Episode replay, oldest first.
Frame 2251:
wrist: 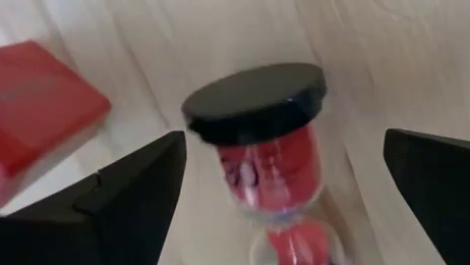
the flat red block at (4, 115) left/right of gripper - left
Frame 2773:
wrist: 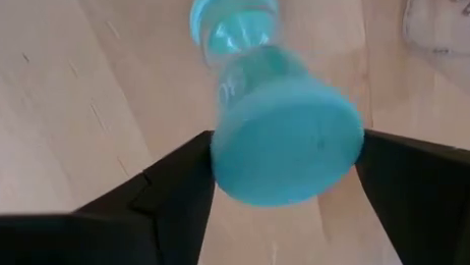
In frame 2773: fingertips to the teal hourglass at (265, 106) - 1.1 inches
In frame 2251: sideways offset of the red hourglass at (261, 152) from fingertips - 0.4 inches to the left
